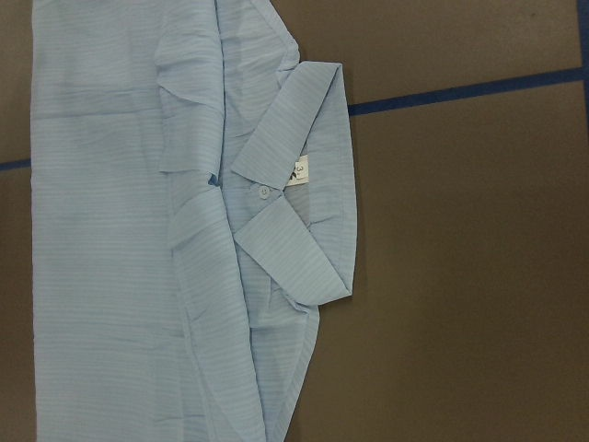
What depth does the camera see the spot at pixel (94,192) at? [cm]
~46.8 centimetres
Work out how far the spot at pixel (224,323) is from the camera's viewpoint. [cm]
~39.2 centimetres
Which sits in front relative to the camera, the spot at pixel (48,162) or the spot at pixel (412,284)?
the spot at pixel (412,284)
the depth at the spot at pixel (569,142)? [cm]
~30.7 centimetres
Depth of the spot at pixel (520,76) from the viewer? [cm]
~32.2 centimetres
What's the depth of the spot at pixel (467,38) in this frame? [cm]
~33.8 centimetres
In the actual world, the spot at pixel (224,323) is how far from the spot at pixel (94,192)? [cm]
~21.3 centimetres
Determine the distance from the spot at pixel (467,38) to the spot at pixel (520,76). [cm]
~5.2 centimetres
